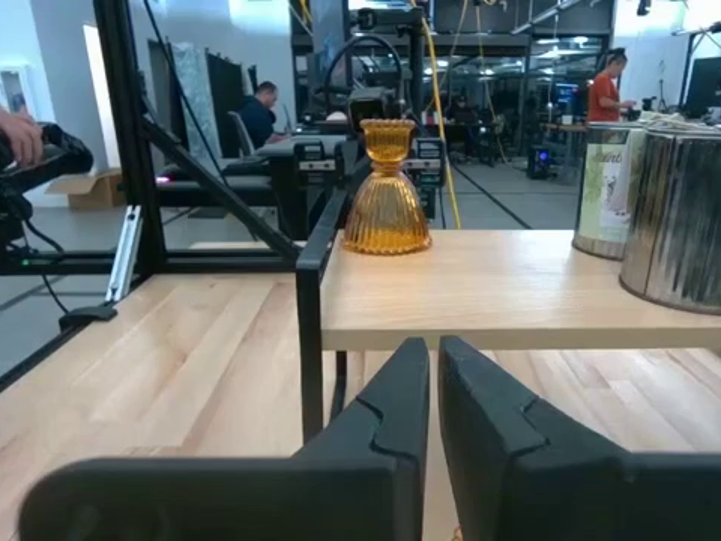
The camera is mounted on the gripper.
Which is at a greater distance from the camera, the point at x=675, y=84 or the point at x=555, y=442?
point at x=675, y=84
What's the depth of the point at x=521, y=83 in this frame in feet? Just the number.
13.9
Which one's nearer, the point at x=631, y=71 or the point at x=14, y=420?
point at x=14, y=420
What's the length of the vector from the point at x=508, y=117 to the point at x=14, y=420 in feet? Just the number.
14.8
